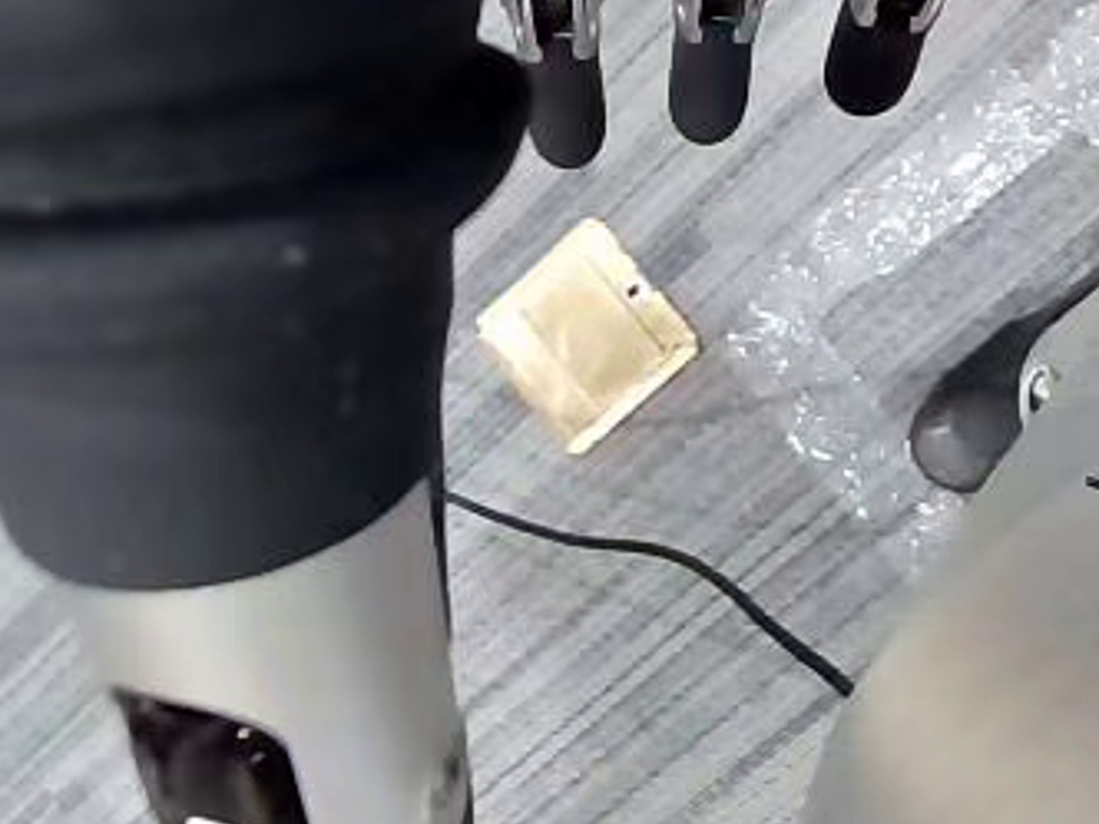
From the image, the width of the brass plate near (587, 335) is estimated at 10.4 cm.
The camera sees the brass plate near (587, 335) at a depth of 59.5 cm.
